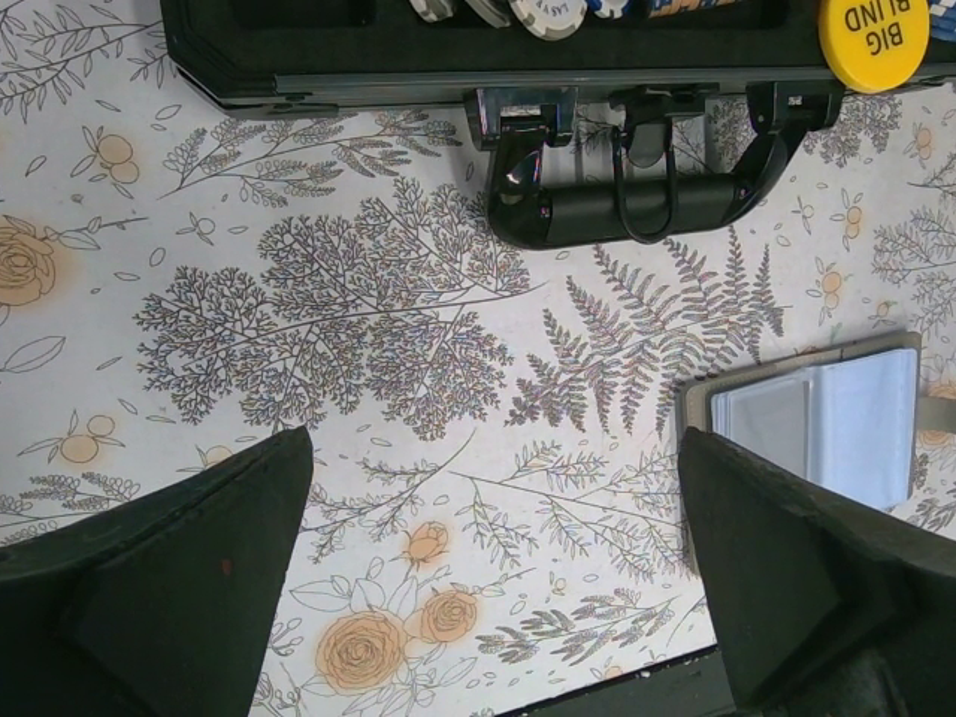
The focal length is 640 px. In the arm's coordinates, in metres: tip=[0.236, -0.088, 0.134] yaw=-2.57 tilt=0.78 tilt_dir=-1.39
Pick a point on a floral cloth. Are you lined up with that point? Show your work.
Floral cloth: pixel (177, 280)
Where the gripper would land if it went straight down: (394, 365)
Error right in the image ≈ -0.078 m
Error up in the image ≈ 0.036 m
Image right, in the arm's axes = (cos(yaw), sin(yaw)) = (cos(-2.57), sin(-2.57)) = (-0.841, -0.541)
Image up, in the arm's axes = (-sin(yaw), cos(yaw)) = (0.541, -0.841)
Move = error right · image right + error up · image up = -0.078 · (-0.841, -0.541) + 0.036 · (0.541, -0.841) = (0.085, 0.012) m
Goal = tip + move = (0.236, -0.088) + (0.085, 0.012) = (0.321, -0.076) m
Length of the move = √(0.085² + 0.012²) = 0.086 m
Lined up (within 0.02 m)? 0.086 ≥ 0.02, so no
